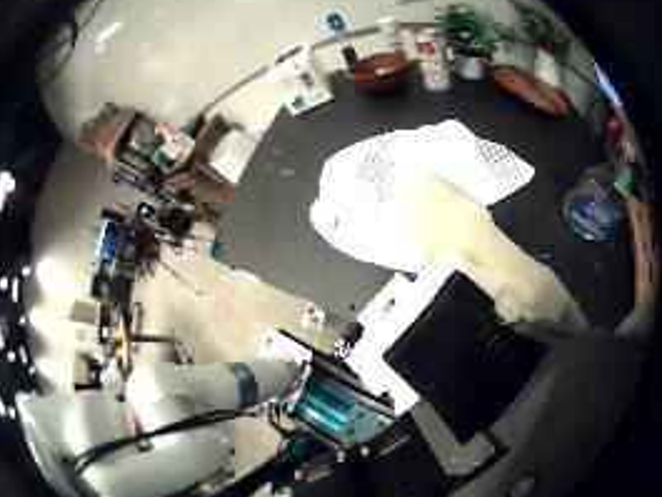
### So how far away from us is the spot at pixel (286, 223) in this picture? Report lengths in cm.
43.8

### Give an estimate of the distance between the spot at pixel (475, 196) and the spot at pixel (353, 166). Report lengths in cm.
21.2

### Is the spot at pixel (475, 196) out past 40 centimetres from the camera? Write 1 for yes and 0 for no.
0

